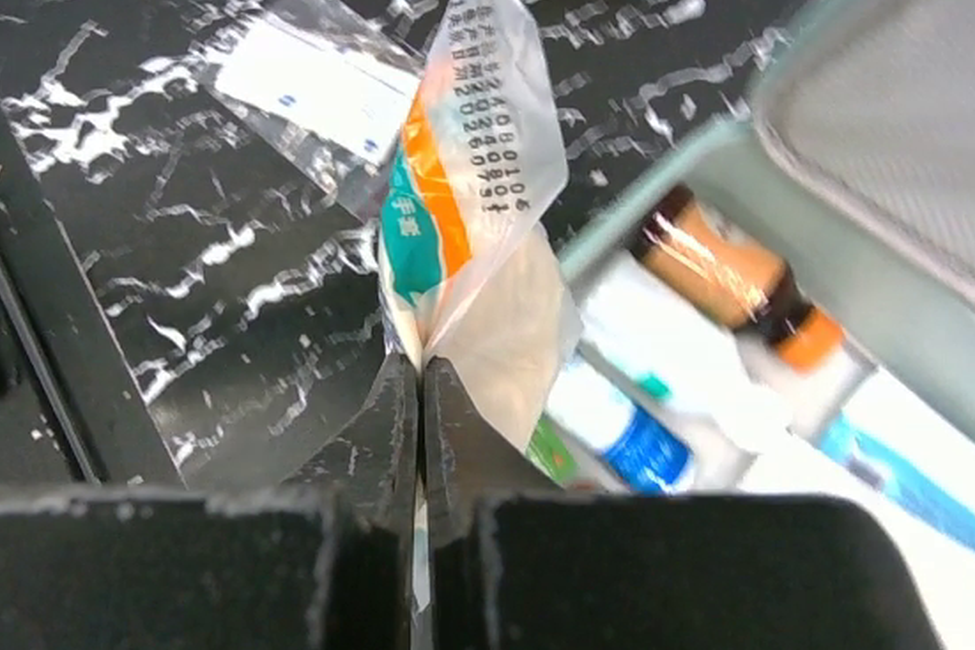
### Not the pixel distance, the real one: how far is the white bottle at x=669, y=349 from the orange cap at x=804, y=349?
6.6 cm

### Check the length of the white bottle at x=669, y=349.
10.3 cm

### Planning a pinch grasp on the white bottle at x=669, y=349: how wide is it?
4.3 cm

### Tell me the distance between the camera and the orange cap.
31.0 cm

